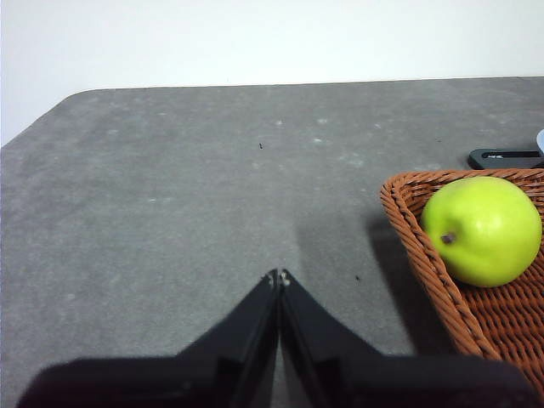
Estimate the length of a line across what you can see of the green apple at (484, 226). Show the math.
Physical size ≈ 7.1 cm
Edge pixels: (454, 181), (517, 277)
Size in pixels = √((517 - 454)² + (277 - 181)²) = 115 px
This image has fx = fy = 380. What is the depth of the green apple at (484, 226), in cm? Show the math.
Depth = focal length · physical size / size in pixels = 380 · 7.1 / 115 = 23.5 cm
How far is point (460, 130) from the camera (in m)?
0.540
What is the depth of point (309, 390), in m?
0.079
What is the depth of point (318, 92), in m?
0.696
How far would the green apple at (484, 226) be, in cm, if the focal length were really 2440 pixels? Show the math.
Depth = focal length · physical size / size in pixels = 2440 · 7.1 / 115 = 150.6 cm
